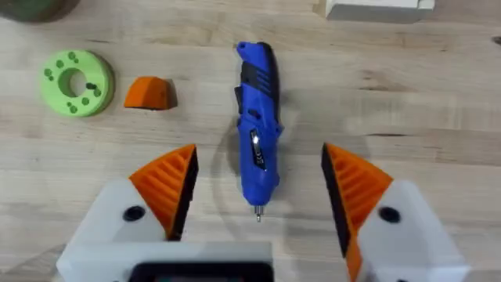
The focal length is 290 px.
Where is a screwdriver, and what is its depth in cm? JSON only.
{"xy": [257, 124], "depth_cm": 34.5}
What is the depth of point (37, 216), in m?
0.401
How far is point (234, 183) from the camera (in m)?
0.391
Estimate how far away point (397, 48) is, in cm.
37.6
